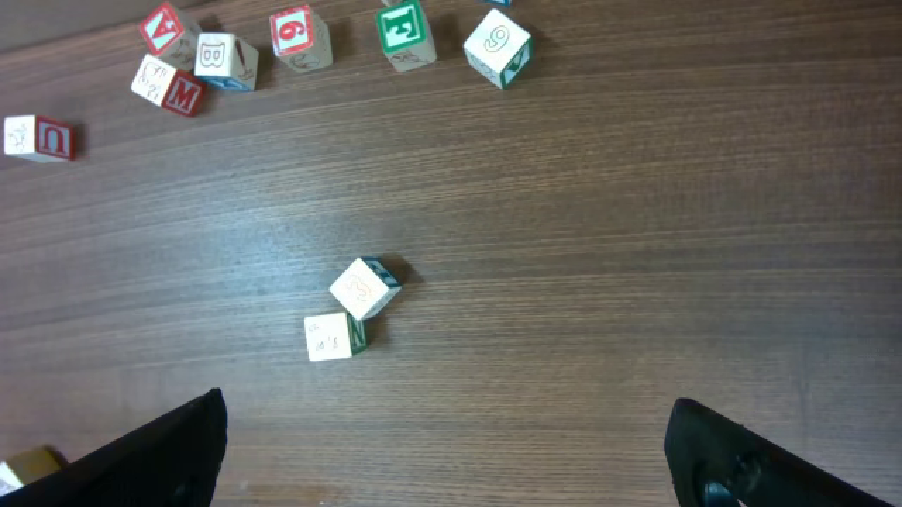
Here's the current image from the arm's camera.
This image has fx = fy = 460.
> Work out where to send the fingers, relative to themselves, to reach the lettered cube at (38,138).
32.1 centimeters to the left; 0.5 centimeters up; 28.4 centimeters forward
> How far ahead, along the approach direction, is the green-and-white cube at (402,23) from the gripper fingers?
25.4 centimeters
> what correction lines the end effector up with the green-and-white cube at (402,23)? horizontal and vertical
3.0 centimeters to the left; 8.4 centimeters up
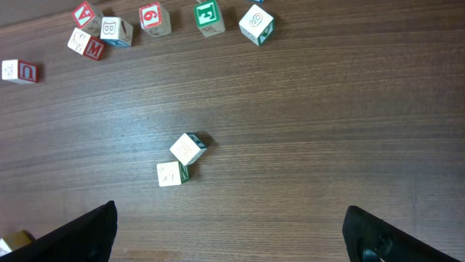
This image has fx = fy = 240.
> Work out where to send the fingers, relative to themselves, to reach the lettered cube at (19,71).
32.1 centimeters to the left; 0.5 centimeters up; 28.4 centimeters forward
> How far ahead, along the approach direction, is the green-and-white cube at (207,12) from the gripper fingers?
25.4 centimeters
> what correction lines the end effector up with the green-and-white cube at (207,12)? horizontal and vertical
3.0 centimeters to the left; 8.4 centimeters up
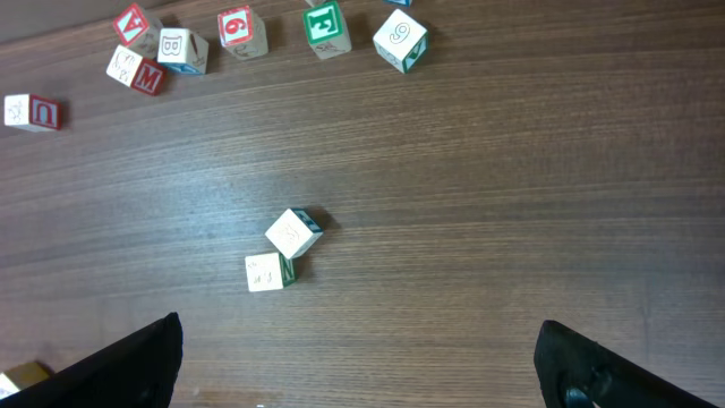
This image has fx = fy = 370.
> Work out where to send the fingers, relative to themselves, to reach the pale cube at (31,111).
32.0 centimeters to the left; 0.5 centimeters up; 28.4 centimeters forward
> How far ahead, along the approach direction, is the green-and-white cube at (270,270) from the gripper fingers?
17.5 centimeters
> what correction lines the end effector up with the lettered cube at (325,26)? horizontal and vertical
2.8 centimeters to the left; 7.8 centimeters up
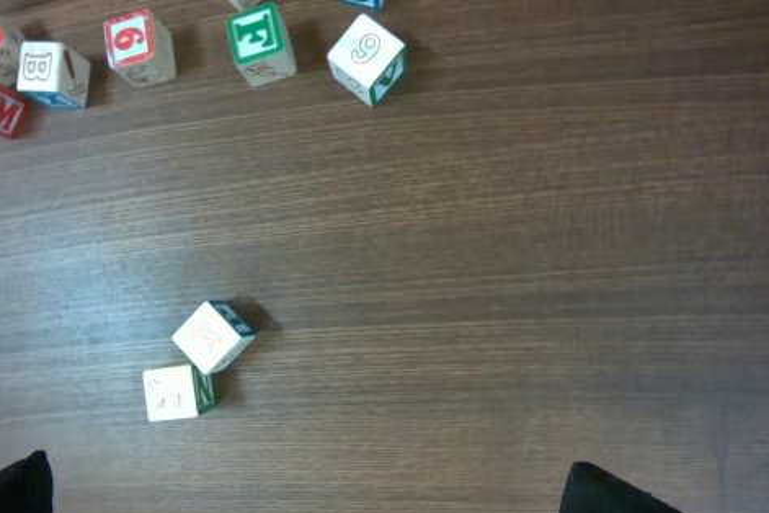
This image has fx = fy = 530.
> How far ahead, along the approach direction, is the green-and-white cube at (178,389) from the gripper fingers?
17.5 centimeters
